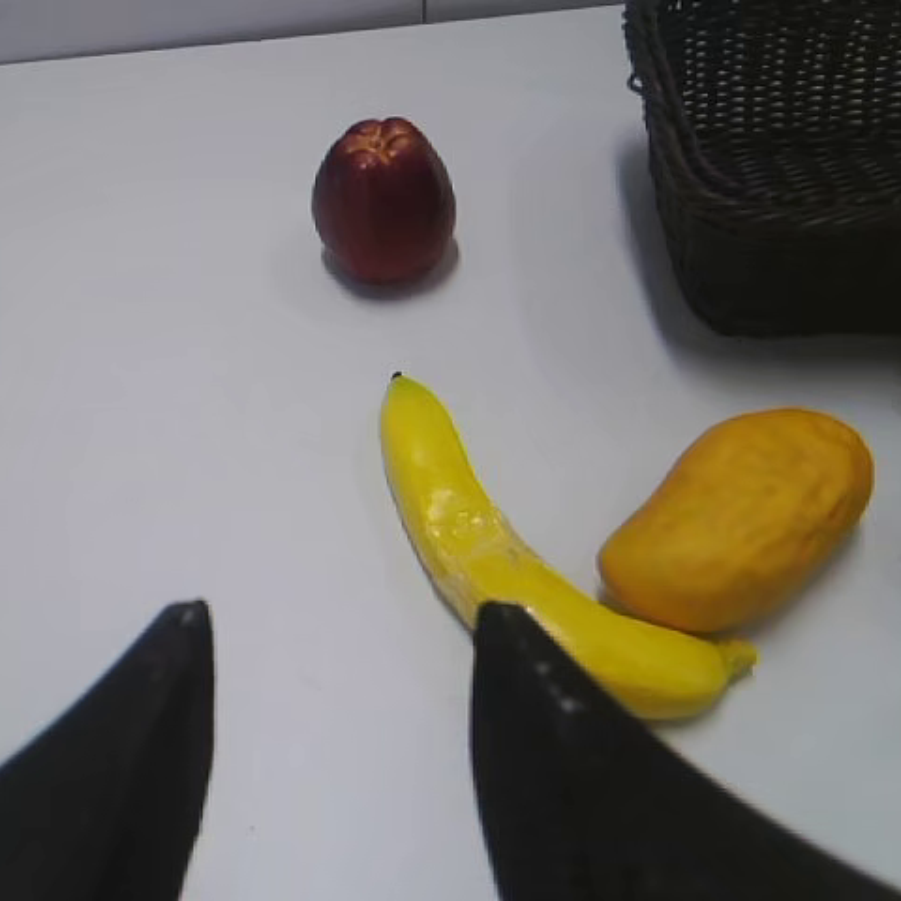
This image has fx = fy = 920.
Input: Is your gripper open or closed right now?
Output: My gripper is open.
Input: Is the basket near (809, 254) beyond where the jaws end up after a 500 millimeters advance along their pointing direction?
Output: nope
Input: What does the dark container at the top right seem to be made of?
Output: Woven wicker or rattan
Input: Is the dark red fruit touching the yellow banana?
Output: No, they're apart.
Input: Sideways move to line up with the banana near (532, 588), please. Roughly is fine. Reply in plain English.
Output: The TCP must translate sideways to align with the banana near (532, 588), by 76 millimeters right.
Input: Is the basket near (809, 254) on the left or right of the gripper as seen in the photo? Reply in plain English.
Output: In this image, the basket near (809, 254) sits on the gripper's right.
